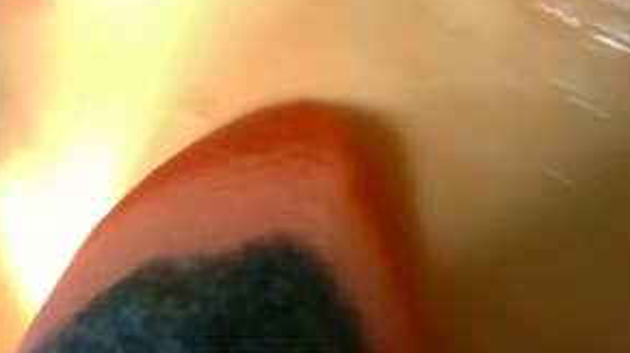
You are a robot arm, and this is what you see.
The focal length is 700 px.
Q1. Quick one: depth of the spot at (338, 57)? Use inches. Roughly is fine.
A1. Around 3 inches.

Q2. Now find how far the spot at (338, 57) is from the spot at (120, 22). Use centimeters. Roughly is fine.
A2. Straight line: 3 centimeters.

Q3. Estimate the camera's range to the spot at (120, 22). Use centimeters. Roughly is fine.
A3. Estimated at 9 centimeters.

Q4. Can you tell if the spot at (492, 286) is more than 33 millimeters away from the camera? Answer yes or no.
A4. Yes

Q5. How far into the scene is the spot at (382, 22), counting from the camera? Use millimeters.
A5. Approximately 75 millimeters.

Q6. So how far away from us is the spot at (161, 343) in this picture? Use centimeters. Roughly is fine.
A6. About 8 centimeters.

